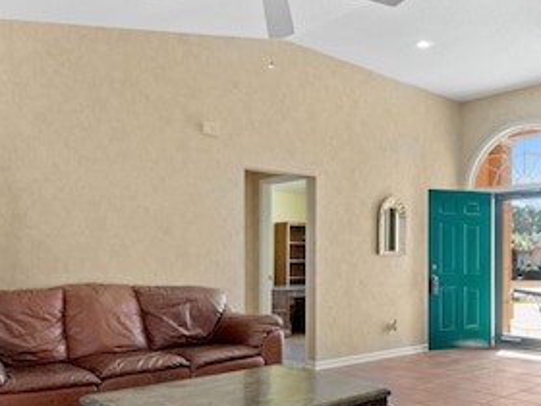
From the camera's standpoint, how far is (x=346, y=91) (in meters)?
6.43

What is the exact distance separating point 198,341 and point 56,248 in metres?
1.25

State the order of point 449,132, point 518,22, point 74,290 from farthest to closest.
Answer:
point 449,132 → point 518,22 → point 74,290

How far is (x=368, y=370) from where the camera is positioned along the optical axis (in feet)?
19.0

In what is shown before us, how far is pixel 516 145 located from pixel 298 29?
11.5ft

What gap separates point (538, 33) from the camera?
541 centimetres

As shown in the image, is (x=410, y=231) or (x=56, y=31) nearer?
(x=56, y=31)

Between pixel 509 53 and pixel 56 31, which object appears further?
pixel 509 53

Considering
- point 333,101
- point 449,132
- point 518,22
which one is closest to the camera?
point 518,22

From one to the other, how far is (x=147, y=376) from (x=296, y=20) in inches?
121

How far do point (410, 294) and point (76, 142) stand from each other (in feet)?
13.5

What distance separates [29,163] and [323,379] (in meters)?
2.75

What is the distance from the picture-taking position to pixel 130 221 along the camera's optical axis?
4856 mm

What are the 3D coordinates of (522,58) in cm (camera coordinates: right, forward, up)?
(263, 606, 148)

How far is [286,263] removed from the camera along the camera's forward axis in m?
8.87

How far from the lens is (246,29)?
5.30 m

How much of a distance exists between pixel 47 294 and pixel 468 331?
5.09 metres

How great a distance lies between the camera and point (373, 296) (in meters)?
6.47

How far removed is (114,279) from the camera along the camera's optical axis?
473 centimetres

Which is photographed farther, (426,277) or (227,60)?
(426,277)

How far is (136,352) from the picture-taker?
4.09 metres

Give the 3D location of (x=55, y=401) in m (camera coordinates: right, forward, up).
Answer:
(-1.22, 3.35, -1.14)

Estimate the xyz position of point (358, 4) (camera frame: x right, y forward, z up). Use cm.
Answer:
(71, 474, 153)
